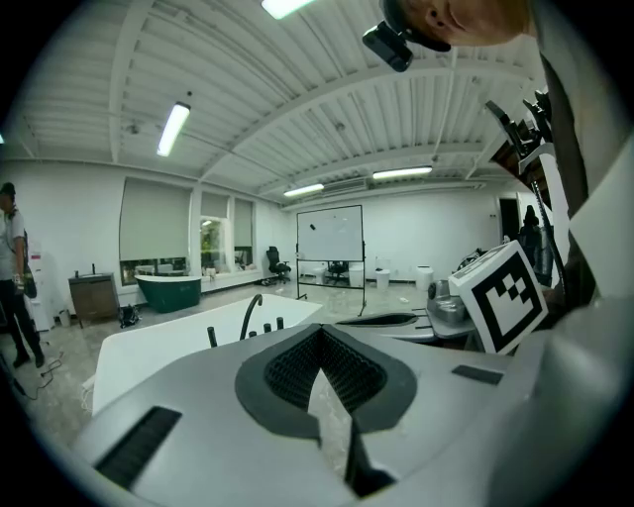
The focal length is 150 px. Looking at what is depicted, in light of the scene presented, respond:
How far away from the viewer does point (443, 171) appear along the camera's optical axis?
9.520 feet

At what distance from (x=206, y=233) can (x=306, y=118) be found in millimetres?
3416

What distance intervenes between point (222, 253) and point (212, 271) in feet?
2.230

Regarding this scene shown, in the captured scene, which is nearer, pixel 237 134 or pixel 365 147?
pixel 237 134

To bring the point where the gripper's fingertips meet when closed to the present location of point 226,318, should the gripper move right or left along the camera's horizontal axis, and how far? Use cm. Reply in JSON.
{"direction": "left", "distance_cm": 81.1}

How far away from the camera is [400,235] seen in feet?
12.782

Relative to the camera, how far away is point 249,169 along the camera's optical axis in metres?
3.067

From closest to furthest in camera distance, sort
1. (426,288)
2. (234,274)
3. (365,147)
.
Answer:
(365,147) → (426,288) → (234,274)

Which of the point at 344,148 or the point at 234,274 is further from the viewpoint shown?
the point at 234,274

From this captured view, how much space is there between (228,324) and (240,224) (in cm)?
368.0

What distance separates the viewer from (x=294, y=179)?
3.508 metres

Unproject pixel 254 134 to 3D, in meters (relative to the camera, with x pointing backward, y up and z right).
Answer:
(-1.731, 1.701, -0.938)

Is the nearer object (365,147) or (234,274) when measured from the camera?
(365,147)

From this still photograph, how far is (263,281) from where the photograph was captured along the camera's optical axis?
4161 millimetres

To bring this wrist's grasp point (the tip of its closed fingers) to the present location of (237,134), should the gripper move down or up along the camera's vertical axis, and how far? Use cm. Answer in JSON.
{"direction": "up", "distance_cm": 194.3}

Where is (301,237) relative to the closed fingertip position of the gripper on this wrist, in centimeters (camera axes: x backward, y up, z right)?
(-265.6, 32.9, -33.6)

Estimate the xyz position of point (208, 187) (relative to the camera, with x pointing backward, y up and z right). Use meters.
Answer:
(-3.105, 1.624, -2.789)

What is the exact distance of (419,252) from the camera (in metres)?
3.664

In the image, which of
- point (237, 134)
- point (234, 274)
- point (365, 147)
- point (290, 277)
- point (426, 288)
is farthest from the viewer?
point (290, 277)

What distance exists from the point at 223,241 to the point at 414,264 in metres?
5.317

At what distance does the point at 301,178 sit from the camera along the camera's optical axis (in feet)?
11.194

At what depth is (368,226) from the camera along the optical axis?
4.290 m

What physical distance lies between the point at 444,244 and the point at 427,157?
2269 millimetres

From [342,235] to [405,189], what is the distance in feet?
8.770

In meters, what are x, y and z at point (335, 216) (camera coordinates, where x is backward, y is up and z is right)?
(-2.459, 0.597, 0.269)

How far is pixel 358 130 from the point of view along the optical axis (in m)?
1.968

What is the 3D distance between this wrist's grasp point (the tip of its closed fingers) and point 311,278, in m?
4.829
